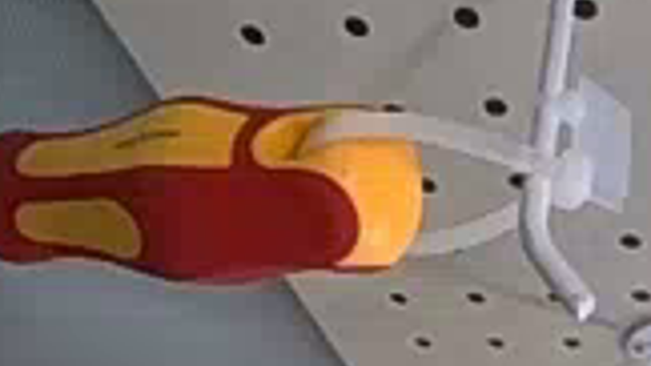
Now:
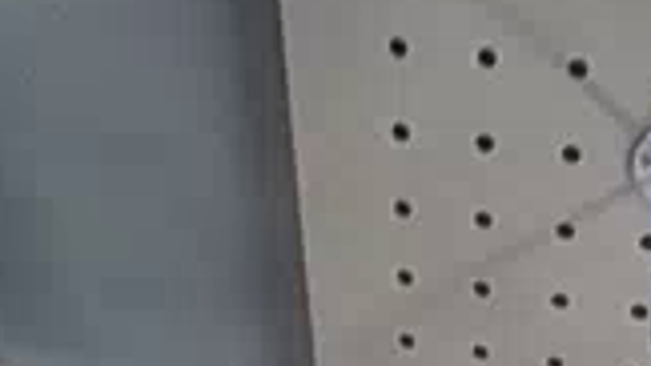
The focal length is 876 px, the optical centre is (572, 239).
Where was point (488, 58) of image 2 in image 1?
out of view
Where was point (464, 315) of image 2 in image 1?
hidden
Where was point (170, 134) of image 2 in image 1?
out of view
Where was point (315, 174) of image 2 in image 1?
[127, 17]
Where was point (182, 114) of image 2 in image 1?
out of view
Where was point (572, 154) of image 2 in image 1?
out of view
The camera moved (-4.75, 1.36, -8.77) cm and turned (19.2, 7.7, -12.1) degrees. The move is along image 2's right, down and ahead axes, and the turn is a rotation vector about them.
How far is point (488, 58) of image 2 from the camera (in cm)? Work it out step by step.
In image 1: out of view, so can't triangulate
Depth by eye ≈ 27.4 cm
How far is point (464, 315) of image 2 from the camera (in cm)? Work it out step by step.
In image 1: hidden, so can't triangulate
Depth by eye ≈ 32.6 cm
